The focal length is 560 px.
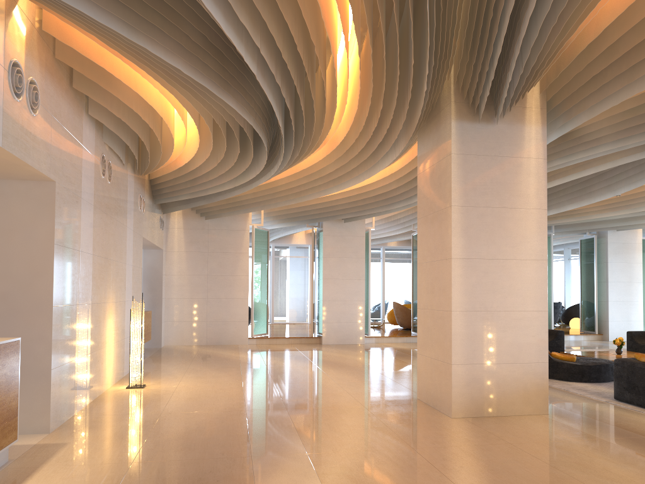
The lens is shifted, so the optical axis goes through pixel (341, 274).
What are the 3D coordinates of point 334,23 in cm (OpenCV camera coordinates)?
(-8, -266, 593)

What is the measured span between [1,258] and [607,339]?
17139 millimetres

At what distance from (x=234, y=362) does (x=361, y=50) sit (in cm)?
678

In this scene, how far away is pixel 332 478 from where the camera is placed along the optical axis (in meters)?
4.38

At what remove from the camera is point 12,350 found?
4.73 m

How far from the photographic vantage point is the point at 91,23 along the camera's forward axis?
4.60m

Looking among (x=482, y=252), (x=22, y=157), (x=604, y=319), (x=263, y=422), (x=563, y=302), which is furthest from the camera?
(x=563, y=302)

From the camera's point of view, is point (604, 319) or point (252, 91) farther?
point (604, 319)

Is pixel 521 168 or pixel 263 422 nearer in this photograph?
pixel 263 422

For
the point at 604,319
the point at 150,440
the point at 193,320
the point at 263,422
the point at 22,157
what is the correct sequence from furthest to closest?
1. the point at 604,319
2. the point at 193,320
3. the point at 263,422
4. the point at 150,440
5. the point at 22,157

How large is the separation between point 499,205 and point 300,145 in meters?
3.37

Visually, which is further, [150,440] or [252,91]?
[252,91]

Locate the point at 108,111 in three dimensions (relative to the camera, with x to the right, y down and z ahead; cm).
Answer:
(-314, -219, 752)

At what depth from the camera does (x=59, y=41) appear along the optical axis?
574 centimetres

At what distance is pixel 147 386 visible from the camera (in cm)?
869

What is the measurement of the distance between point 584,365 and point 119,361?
7674 mm

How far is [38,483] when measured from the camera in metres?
4.24

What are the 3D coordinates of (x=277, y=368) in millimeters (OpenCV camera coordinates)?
(-1249, 1825, 10839)

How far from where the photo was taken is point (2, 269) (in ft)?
18.7

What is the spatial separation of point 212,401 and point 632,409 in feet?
17.8

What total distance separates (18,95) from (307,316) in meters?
19.1

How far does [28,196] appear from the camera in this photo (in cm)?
577

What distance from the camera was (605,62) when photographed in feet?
18.5
